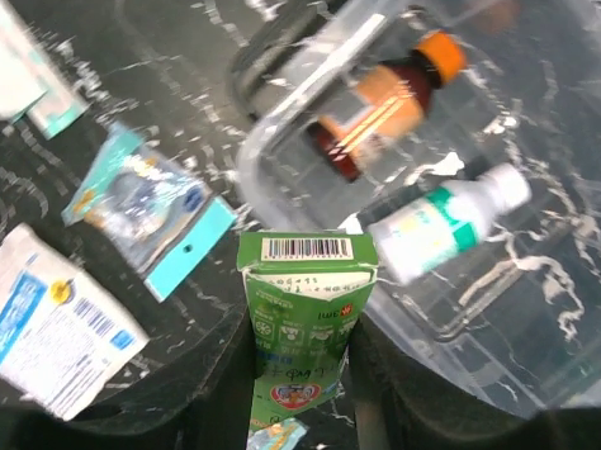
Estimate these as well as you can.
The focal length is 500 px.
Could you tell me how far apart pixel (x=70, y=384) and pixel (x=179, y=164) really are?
Just about 16.7 centimetres.

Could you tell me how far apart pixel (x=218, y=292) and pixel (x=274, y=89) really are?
Just about 14.2 centimetres.

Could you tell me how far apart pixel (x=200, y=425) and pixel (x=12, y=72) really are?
Just about 31.2 centimetres.

